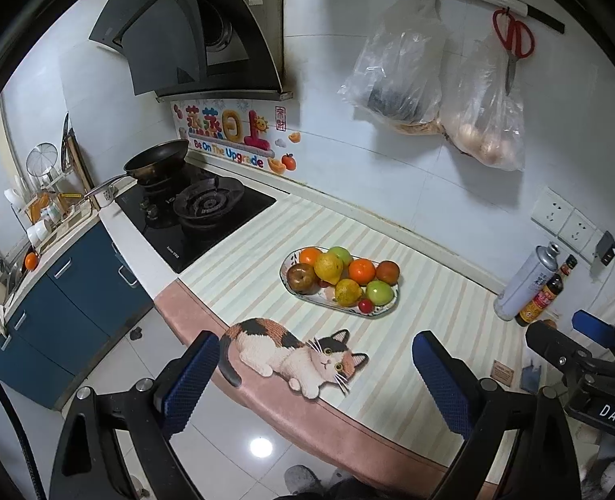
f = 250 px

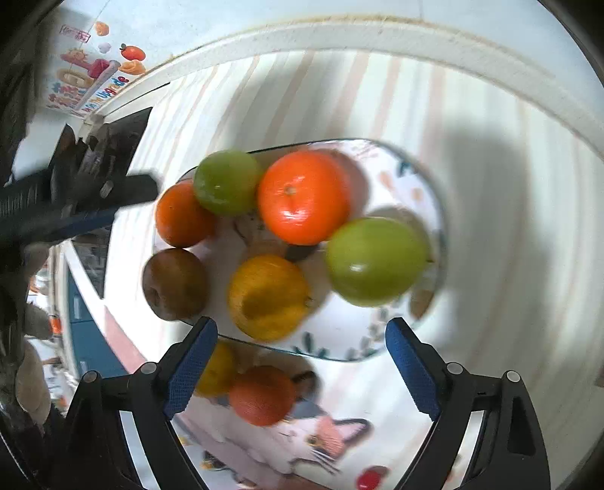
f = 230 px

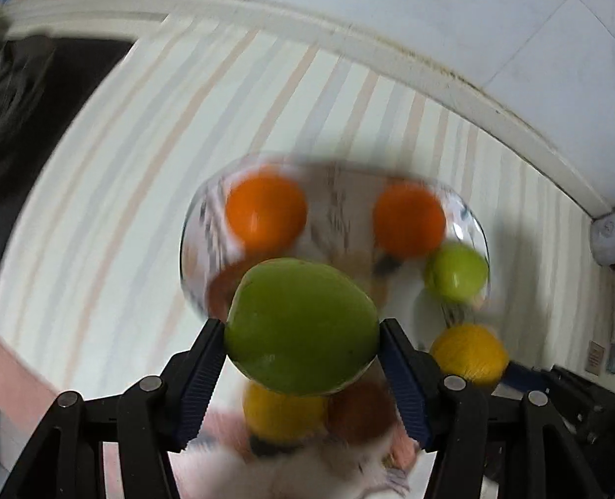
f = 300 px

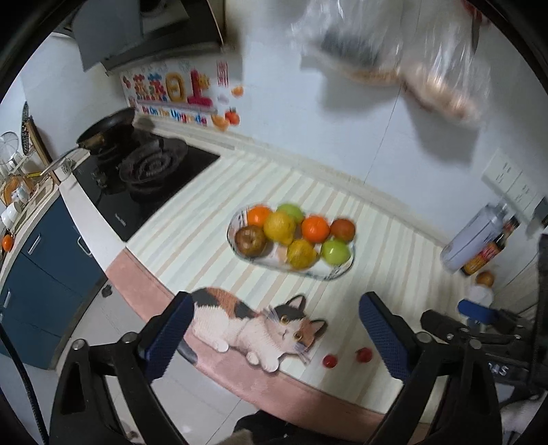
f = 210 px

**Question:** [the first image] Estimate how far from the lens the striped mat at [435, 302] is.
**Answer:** Maybe 53.6 cm.

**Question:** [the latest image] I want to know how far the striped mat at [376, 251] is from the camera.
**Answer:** Looks like 46.3 cm.

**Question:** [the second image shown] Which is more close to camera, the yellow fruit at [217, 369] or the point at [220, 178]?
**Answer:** Closer: the point at [220, 178]

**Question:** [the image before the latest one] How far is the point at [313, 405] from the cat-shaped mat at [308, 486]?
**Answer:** roughly 11.9 cm

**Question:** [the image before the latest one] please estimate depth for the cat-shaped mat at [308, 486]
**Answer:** The camera is 21.8 cm from the cat-shaped mat at [308, 486].

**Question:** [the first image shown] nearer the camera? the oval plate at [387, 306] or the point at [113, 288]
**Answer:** It's the oval plate at [387, 306].

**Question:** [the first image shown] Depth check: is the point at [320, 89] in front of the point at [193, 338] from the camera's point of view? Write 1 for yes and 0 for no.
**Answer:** 0

